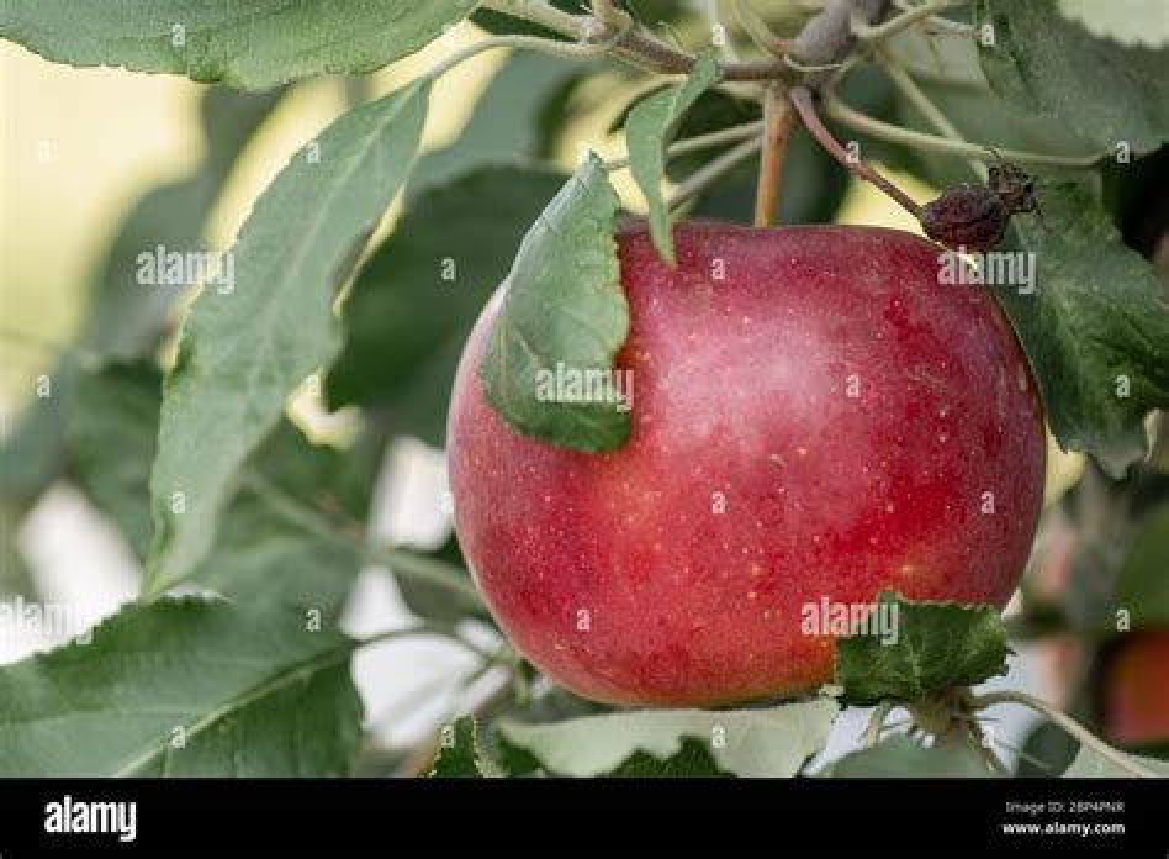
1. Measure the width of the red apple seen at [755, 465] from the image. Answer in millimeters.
79
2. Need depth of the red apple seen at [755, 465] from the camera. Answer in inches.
18.2
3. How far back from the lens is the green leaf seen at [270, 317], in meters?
0.463
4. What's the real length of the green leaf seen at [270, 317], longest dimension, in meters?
0.076
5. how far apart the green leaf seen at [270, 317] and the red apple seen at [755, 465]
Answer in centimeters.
6.7
